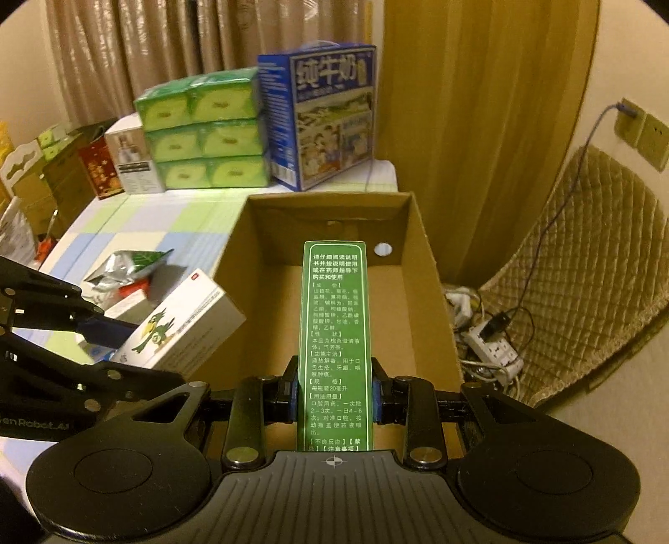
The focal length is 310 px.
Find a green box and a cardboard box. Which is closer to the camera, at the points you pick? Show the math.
Green box: pixel (335, 418), depth ≈ 10.5 cm
Cardboard box: pixel (126, 142), depth ≈ 53.8 cm
Comparison: 10.5 < 53.8
Closer: green box
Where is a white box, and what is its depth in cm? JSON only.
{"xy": [187, 327], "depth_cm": 15.6}
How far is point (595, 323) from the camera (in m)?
0.440
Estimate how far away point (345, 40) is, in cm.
108.8
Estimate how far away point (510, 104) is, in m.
0.539
